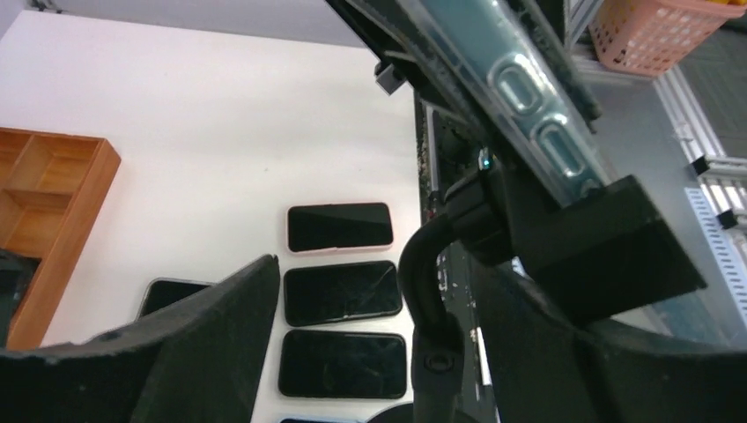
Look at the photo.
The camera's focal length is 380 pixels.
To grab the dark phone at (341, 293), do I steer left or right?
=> left
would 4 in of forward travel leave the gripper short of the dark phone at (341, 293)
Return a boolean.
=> true
